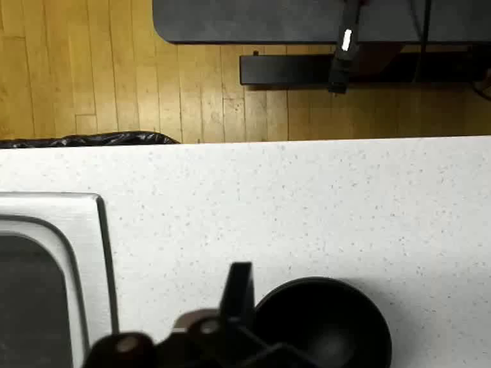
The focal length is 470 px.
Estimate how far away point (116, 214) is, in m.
0.436
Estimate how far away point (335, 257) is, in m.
0.433
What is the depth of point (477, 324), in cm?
43.7
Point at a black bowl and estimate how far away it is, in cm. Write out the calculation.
Position in the image: (317, 315)
Endpoints: (268, 294), (391, 353)
Size in pixels = √((391 - 268)² + (353 - 294)²) = 136 px
Actual size ≈ 11.1 cm
Distance = focal length × actual size / size in pixels = 470 × 11.1 / 136 = 38.4 cm
